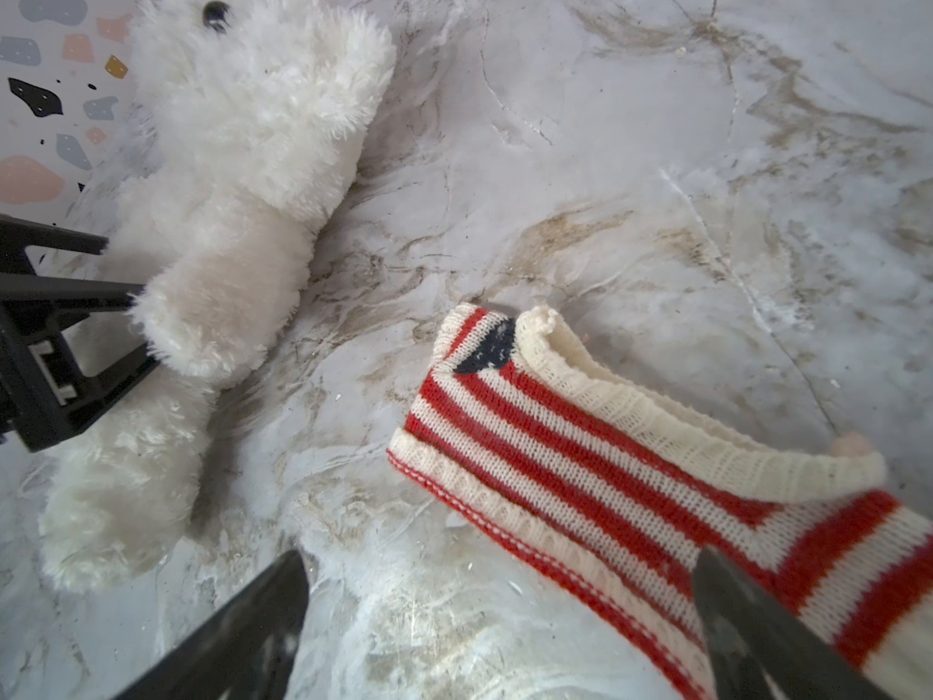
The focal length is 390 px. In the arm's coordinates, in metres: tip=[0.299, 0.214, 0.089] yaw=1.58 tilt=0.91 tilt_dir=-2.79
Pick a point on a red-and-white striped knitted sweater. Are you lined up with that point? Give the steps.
Red-and-white striped knitted sweater: at (600, 479)
Going straight down, the gripper lands at: (558, 548)
Offset right in the image ≈ 0.015 m
Offset up in the image ≈ 0.023 m
Image right, in the arm's axes = (cos(yaw), sin(yaw)) = (cos(1.58), sin(1.58)) = (-0.009, 1.000)
Image up, in the arm's axes = (-sin(yaw), cos(yaw)) = (-1.000, -0.009)
Move = offset right · image right + offset up · image up = 0.015 · (-0.009, 1.000) + 0.023 · (-1.000, -0.009) = (-0.023, 0.015) m
New position = tip + move = (0.299, 0.214) + (-0.023, 0.015) = (0.276, 0.229) m
Length of the move = √((-0.023)² + 0.015²) = 0.027 m
Lined up (within 0.02 m)? 0.027 ≥ 0.02, so no
